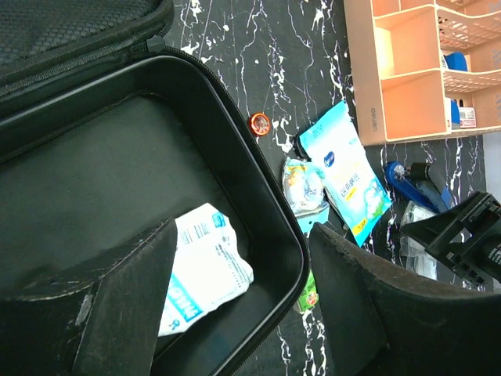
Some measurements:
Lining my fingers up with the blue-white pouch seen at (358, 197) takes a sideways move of 0.152 m to the right.
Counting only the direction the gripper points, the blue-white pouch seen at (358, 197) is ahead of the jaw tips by 0.174 m.
